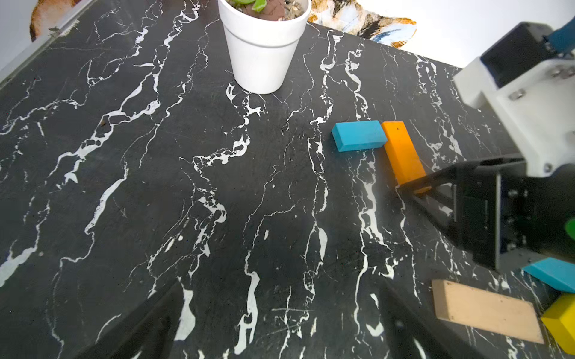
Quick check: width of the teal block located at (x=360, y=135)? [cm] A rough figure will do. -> 3 cm
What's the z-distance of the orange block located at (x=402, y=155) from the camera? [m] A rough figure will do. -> 0.24 m
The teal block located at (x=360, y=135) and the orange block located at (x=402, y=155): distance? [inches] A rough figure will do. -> 2 in
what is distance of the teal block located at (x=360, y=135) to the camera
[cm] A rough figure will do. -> 24 cm
